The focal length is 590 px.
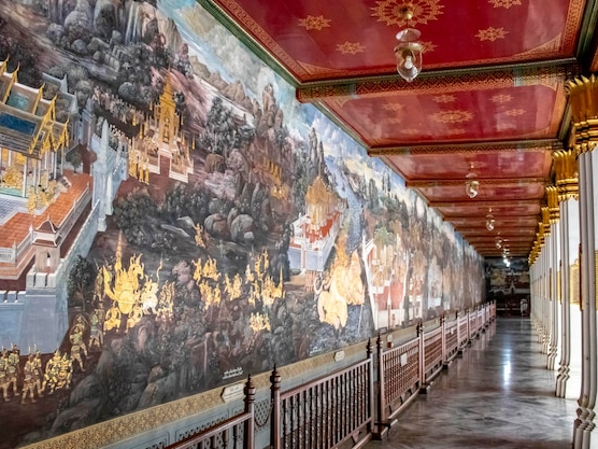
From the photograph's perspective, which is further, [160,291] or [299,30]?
[299,30]

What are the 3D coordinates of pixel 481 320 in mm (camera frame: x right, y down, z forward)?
(8816, 4629, 28514)

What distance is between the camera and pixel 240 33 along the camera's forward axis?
6969mm

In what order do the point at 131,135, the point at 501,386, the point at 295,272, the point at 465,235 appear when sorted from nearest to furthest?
the point at 131,135
the point at 295,272
the point at 501,386
the point at 465,235

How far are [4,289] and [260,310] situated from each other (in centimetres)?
392

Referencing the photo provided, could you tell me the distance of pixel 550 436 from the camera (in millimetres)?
8383

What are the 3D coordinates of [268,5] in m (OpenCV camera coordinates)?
(-0.33, -2.37, 6.41)

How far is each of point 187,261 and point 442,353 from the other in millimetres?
10886

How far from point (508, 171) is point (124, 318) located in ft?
41.9

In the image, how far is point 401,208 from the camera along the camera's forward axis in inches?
648

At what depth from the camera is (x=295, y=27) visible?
22.7ft

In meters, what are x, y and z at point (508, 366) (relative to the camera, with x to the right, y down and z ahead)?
(5.72, 3.88, 16.11)

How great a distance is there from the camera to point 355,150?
12.1 meters

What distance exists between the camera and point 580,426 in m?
7.31

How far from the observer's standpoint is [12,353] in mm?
3864

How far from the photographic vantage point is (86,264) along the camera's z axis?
4561mm

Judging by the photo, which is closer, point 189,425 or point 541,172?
point 189,425

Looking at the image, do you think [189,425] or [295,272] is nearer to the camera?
[189,425]

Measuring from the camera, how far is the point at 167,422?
5.52m

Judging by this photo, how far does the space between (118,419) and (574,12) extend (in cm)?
602

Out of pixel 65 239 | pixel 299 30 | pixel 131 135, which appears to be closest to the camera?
pixel 65 239

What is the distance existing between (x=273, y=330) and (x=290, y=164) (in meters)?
2.43

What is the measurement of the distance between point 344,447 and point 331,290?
312 cm
